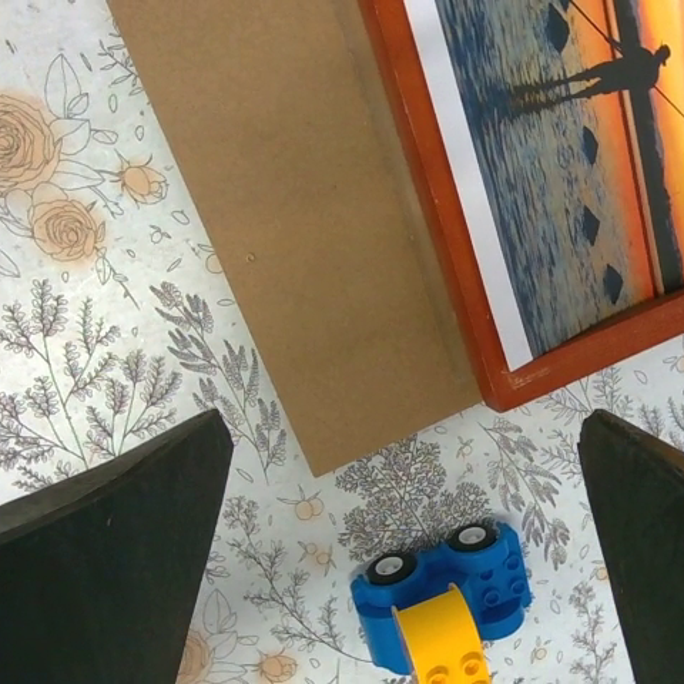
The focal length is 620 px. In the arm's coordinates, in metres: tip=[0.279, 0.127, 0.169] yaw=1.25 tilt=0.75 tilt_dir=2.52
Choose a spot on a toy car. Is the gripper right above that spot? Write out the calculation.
Toy car: at (473, 563)
Spot straight below the gripper: (321, 334)
Gap right in the picture: about 0.073 m
Gap up in the picture: about -0.122 m
Picture right, in the arm's axes = (cos(yaw), sin(yaw)) = (cos(1.25), sin(1.25)) = (0.315, 0.949)
Picture up, in the arm's axes = (-sin(yaw), cos(yaw)) = (-0.949, 0.315)
Move = gap right * picture right + gap up * picture up = 0.073 * (0.315, 0.949) + (-0.122) * (-0.949, 0.315) = (0.139, 0.031) m
Goal = tip + move = (0.279, 0.127) + (0.139, 0.031) = (0.418, 0.158) m
Distance to move = sqrt(0.139^2 + 0.031^2) = 0.142 m
Lined up (within 0.02 m)? 0.142 >= 0.02, so no
